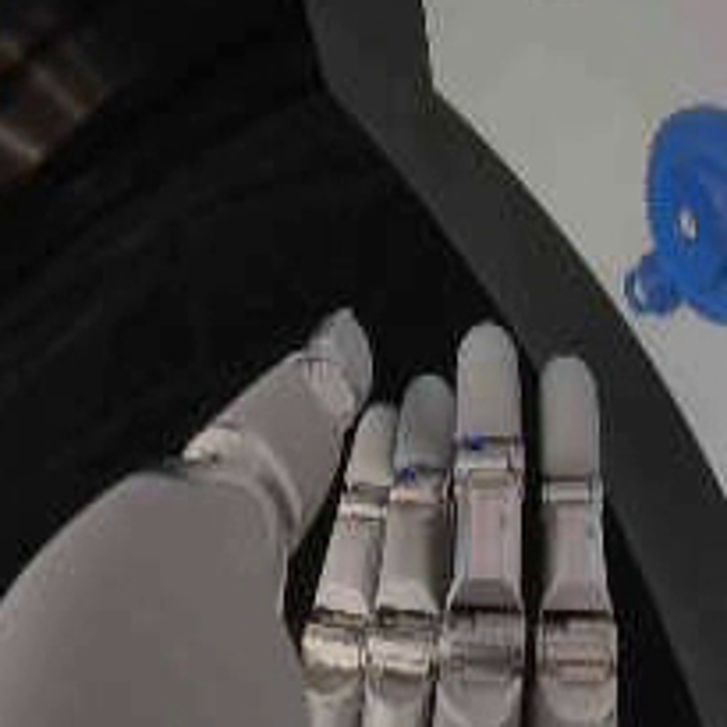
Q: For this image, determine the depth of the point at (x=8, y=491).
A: 34.5 in
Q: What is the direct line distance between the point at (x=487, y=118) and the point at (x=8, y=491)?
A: 42.9 in
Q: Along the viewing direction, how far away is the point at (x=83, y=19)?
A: 36.7 in
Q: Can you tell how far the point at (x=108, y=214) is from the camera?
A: 48.0 in
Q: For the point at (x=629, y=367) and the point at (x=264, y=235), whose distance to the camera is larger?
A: The point at (x=264, y=235)
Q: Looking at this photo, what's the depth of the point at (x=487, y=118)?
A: 12.2 in
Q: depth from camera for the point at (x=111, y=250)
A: 45.2 in
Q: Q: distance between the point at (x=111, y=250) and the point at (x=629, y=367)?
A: 47.7 in
